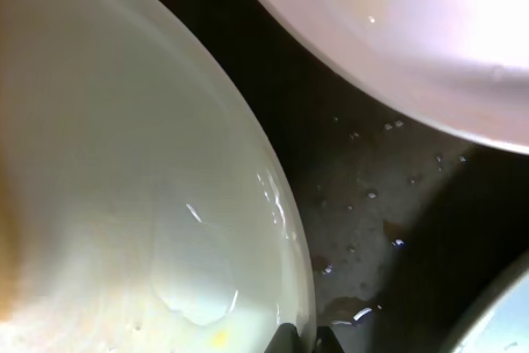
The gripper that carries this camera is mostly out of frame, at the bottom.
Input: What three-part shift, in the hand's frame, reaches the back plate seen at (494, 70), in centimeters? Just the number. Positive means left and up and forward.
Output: -5, 6, 2
